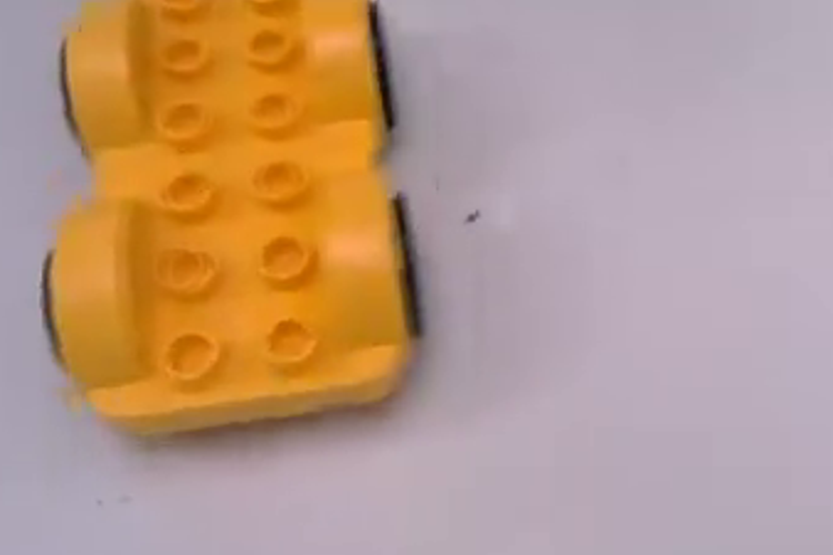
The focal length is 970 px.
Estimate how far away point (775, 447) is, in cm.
18.0
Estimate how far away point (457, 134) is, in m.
0.209
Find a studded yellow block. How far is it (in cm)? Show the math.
Location: (227, 282)
Opposite edges: (66, 220), (383, 177)
Apparent size = sqrt((383 - 66)**2 + (220 - 177)**2) = 320 px
Actual size ~ 5.2 cm
Distance from the camera = focal length * actual size / apparent size = 970 * 5.2 / 320 = 15.8 cm
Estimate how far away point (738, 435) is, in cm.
18.1
